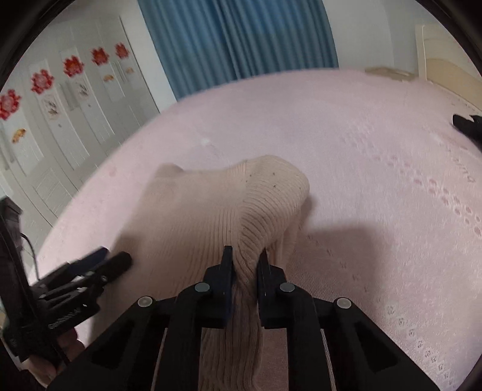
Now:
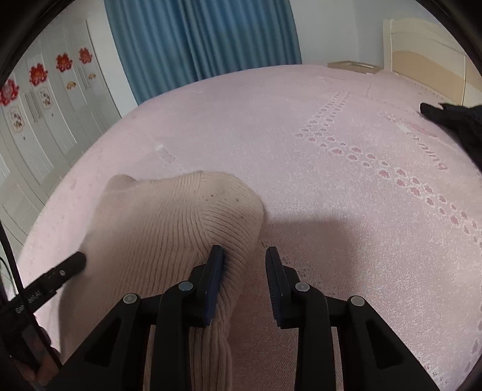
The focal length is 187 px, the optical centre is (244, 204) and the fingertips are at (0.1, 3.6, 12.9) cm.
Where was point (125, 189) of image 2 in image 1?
[173, 178]
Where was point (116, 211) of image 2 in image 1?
[164, 198]
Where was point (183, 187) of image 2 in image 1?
[234, 179]
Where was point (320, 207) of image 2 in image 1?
[361, 207]
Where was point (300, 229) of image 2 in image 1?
[343, 225]
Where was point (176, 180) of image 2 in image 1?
[226, 172]
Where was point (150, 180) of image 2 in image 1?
[200, 171]
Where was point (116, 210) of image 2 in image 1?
[164, 196]
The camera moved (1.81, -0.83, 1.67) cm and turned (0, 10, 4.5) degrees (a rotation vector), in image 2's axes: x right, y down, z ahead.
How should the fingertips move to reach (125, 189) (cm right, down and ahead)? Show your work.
Same point in image 1: (173, 178)
Lens distortion: too large to triangulate
Depth by eye ≈ 21.5 cm
Right of the camera ≈ -16.2 cm
Down from the camera ≈ -2.0 cm
Offset = (right, down, depth) - fingertips = (-16.2, -2.0, 21.5) - (0.1, 3.6, 12.9) = (-16.3, -5.6, 8.6) cm
Between the fingers? no
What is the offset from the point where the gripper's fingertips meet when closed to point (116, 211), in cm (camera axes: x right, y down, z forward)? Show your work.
Same point in image 1: (164, 198)
Lens distortion: too large to triangulate
Depth by eye ≈ 18.1 cm
Right of the camera ≈ -14.9 cm
Down from the camera ≈ 0.8 cm
Offset = (right, down, depth) - fingertips = (-14.9, 0.8, 18.1) - (0.1, 3.6, 12.9) = (-15.0, -2.8, 5.2) cm
Between the fingers? no
